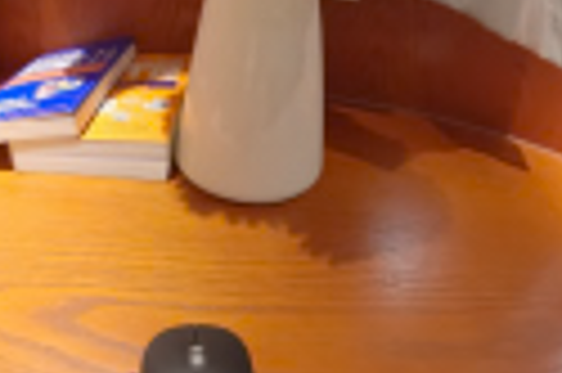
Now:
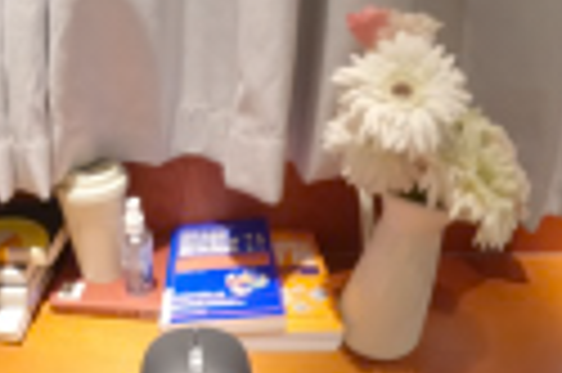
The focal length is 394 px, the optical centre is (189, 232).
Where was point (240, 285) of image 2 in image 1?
[49, 89]
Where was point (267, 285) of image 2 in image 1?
[78, 87]
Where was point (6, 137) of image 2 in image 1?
out of view
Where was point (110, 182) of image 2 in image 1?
out of view
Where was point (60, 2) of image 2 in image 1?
out of view
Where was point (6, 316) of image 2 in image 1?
out of view
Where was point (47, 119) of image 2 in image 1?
out of view
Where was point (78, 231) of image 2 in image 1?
out of view
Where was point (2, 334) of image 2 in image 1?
out of view
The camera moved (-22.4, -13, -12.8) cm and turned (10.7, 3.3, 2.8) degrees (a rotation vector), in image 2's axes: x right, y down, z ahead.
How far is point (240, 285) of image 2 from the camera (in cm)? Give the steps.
Match in image 1: (49, 89)
Lens distortion: too large to triangulate
Depth ≈ 48.7 cm
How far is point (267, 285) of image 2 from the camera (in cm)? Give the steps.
Match in image 1: (78, 87)
Lens distortion: too large to triangulate
Depth ≈ 47.9 cm
